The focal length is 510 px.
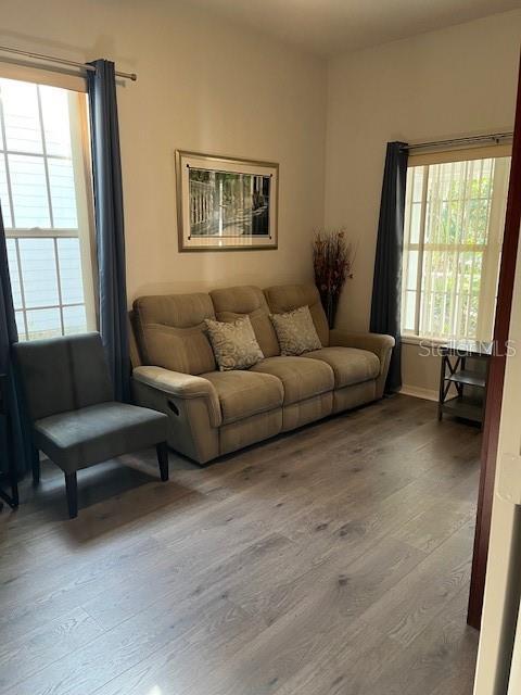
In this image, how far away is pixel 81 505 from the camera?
2.71m

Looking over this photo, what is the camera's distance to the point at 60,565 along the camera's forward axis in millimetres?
2217

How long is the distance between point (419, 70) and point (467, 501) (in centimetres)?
331

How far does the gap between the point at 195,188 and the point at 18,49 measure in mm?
1386

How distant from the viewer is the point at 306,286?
463cm

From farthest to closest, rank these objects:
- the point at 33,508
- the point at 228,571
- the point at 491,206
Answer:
the point at 491,206 > the point at 33,508 > the point at 228,571

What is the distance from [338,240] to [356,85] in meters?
1.34

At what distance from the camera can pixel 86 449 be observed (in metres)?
2.54

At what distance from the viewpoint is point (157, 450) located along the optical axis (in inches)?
116

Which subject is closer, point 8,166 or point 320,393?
point 8,166

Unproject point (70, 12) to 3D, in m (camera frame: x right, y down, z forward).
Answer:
(-1.11, -1.95, 2.99)

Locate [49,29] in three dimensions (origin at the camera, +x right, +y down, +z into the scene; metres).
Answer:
(-1.20, -1.81, 2.92)

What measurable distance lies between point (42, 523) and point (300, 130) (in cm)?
373

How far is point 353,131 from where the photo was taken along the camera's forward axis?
181 inches

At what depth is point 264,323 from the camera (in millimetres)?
4129

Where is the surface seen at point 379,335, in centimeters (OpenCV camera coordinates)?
(100, -10, 431)

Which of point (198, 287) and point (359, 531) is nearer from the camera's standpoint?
point (359, 531)

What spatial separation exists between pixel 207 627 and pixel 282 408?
1779mm

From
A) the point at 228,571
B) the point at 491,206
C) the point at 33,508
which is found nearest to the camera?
the point at 228,571

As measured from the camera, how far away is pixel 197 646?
1.78m

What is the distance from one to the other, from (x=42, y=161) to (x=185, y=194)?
1020mm

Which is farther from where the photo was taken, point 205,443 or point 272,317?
point 272,317

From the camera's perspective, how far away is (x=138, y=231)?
354 centimetres
